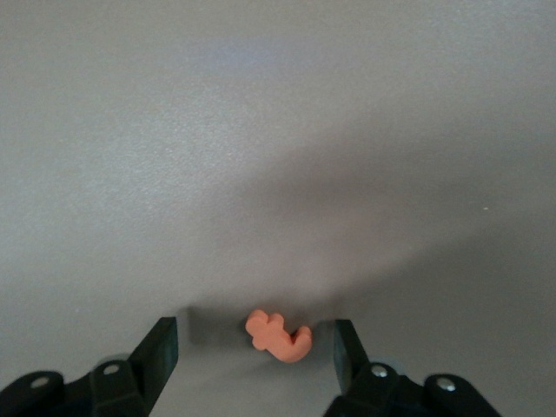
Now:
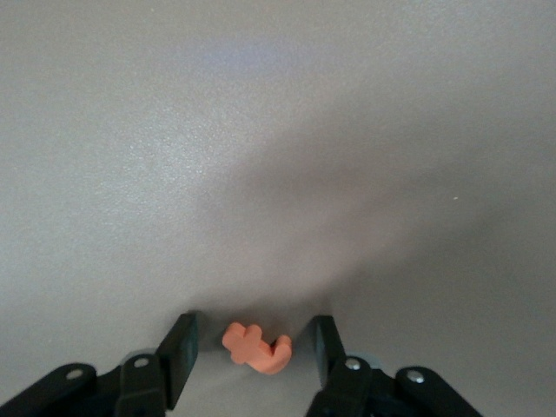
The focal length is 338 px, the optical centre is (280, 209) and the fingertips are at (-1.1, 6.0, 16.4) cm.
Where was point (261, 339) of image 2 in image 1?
[283, 328]
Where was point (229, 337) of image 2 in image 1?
[252, 323]
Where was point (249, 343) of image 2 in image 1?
[271, 330]
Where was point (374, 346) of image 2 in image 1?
[393, 344]
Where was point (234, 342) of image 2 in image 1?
[256, 328]
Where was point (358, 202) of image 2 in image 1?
[375, 211]
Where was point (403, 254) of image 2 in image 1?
[423, 260]
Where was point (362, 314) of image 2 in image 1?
[382, 313]
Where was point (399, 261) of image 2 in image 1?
[419, 266]
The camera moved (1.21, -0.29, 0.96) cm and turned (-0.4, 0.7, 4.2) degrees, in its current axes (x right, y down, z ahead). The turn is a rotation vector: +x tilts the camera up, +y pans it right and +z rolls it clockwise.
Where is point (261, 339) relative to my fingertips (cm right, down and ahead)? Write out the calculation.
Match in image 1: (283, 328)
Lens distortion: small
Corrected for the turn = (283, 328) rotated by (0.4, -0.7, -4.2) degrees = (287, 325)
Parallax in x = 287 - 261 = 26 px
Pixels from centre = 287 - 280 = 7 px
Depth = (focal length · move right - pixels from centre · move ahead) / parallax = (338 · 1.21 - 7 · 0.96) / 26 = (408.98 - 6.72) / 26 = 402.26 / 26 = 15.5 cm
Right of the camera = (x - centre x) · depth / focal length = (261 - 280) · 15.5 / 338 = -0.9 cm
Down from the camera = (y - centre y) · depth / focal length = (339 - 209) · 15.5 / 338 = 6.0 cm
From the fingertips = (right, down, depth) - fingertips = (-0.9, 6.0, 15.5) - (-1.1, 6.0, 16.4) = (0.2, 0.0, -0.9) cm
Would the fingertips close on that exact spot? yes
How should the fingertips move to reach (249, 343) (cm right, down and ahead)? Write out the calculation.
Match in image 1: (271, 330)
Lens distortion: small
Corrected for the turn = (271, 330) rotated by (0.4, -0.7, -4.2) degrees = (276, 328)
Parallax in x = 276 - 249 = 27 px
Pixels from centre = 276 - 280 = -4 px
Depth = (focal length · move right - pixels from centre · move ahead) / parallax = (338 · 1.21 - (-4) · 0.96) / 27 = (408.98 - (-3.84)) / 27 = 412.82 / 27 = 15.3 cm
Right of the camera = (x - centre x) · depth / focal length = (249 - 280) · 15.3 / 338 = -1.4 cm
Down from the camera = (y - centre y) · depth / focal length = (343 - 209) · 15.3 / 338 = 6.1 cm
From the fingertips = (right, down, depth) - fingertips = (-1.4, 6.1, 15.3) - (-1.1, 6.0, 16.4) = (-0.3, 0.1, -1.1) cm
Would the fingertips close on that exact spot? yes
